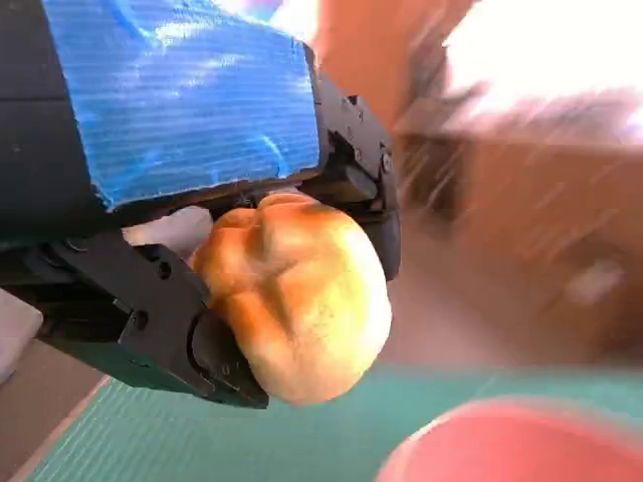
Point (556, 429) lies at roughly 23.8 cm from the camera.
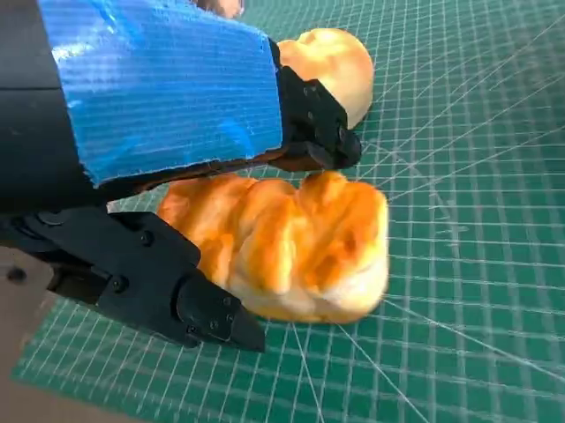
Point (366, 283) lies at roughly 12.2 cm from the camera.
